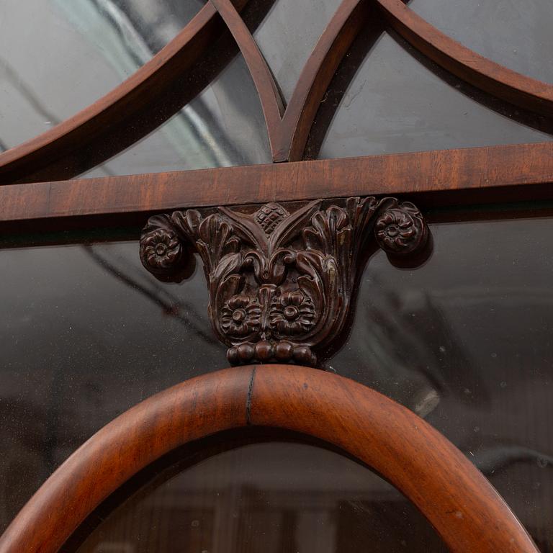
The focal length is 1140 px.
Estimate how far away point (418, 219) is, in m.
0.443
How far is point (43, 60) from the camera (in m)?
0.533
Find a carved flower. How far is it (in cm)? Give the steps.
Pixel: (400, 230)
Opposite edges: (377, 240), (421, 219)
Span in the image = √((421 - 377)² + (240 - 219)²) = 49 px
True span ≈ 1.9 cm
Depth = focal length × true span / span in the image = 1140 × 1.9 / 49 = 44.2 cm
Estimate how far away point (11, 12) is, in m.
0.546
